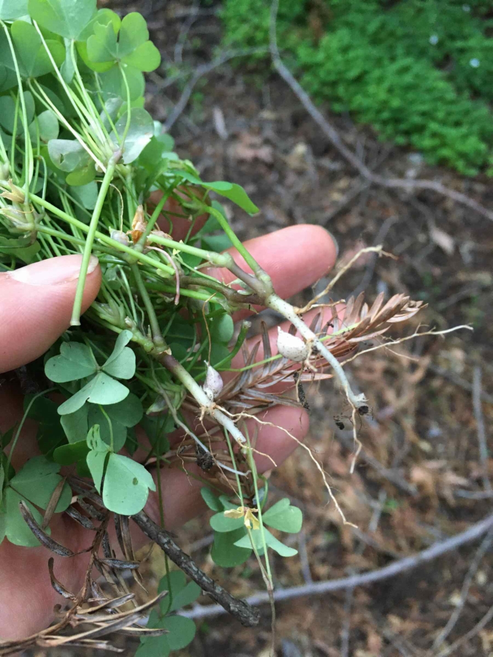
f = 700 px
[request] From where this photo was taken, how far away is the brown twig seen at column 196, row 572?
(1) 12 cm
(2) 25 cm
[reply] (1)
[request] From this vantage point, how far off is the dried brown frond seen at column 282, row 372?
(1) 12 cm
(2) 19 cm
[reply] (1)
[request] distance camera the green stem seen at column 90, row 242
(1) 11 cm
(2) 17 cm
(3) 7 cm
(4) 4 cm
[reply] (1)
[request] Give me the depth of the green leaf seen at column 226, row 191.
(1) 13 cm
(2) 26 cm
(3) 55 cm
(4) 117 cm
[reply] (1)
[request] Between the dried brown frond seen at column 282, row 372 and the green leaf seen at column 226, row 191, how far is it? Round it.
[reply] 3 cm
[request] Compute the depth of the spot at column 19, row 64 in camera coordinates.
(1) 17 cm
(2) 12 cm
[reply] (2)
[request] How far away does the spot at column 23, row 52 sit from the point where this was shot?
(1) 56 cm
(2) 12 cm
(3) 5 cm
(4) 26 cm
[reply] (2)
